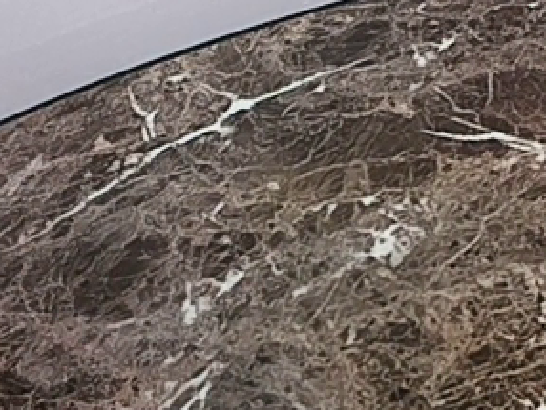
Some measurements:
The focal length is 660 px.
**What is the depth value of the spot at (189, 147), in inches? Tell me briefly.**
From where the picture was taken, the spot at (189, 147) is about 17.7 in away.

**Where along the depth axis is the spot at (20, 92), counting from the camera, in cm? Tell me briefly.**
The distance between the lens and the spot at (20, 92) is 52.8 cm.

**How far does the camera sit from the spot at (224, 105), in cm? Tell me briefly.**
From the viewpoint of this photo, the spot at (224, 105) is 47.0 cm away.

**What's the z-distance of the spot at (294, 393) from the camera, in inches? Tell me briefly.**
The spot at (294, 393) appears at a camera distance of 12.5 in.

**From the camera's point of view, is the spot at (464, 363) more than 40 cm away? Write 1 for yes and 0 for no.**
0

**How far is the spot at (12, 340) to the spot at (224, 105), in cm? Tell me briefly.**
The straight-line distance between the spot at (12, 340) and the spot at (224, 105) is 21.8 cm.

